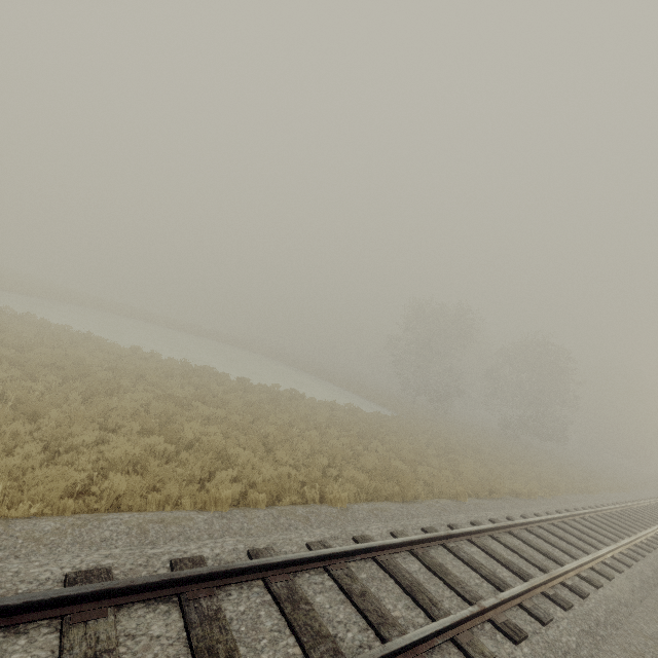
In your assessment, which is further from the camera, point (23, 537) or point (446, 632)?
point (446, 632)

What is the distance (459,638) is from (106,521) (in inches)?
203

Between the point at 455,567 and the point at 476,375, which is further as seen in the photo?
the point at 476,375

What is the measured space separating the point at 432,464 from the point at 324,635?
497 inches

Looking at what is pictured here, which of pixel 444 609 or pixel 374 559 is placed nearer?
pixel 444 609

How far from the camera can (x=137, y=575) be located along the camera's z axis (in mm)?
3861

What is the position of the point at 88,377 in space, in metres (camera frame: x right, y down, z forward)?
(-8.13, 1.65, 11.15)

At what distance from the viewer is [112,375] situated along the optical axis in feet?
42.1

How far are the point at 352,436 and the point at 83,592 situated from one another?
1204cm

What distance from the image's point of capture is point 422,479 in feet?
40.6

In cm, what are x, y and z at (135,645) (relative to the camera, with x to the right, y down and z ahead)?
(-183, 298, 310)

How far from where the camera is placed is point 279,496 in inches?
303

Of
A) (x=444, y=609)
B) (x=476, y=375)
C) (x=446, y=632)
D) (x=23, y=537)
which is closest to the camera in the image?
(x=23, y=537)

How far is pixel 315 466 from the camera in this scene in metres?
9.91

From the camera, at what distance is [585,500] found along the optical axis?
17.1 m

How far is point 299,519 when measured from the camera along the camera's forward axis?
254 inches

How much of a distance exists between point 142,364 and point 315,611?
14446 millimetres

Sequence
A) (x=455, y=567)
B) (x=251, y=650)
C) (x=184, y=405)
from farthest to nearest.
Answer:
(x=184, y=405)
(x=455, y=567)
(x=251, y=650)

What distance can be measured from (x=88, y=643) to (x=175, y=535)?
2019 millimetres
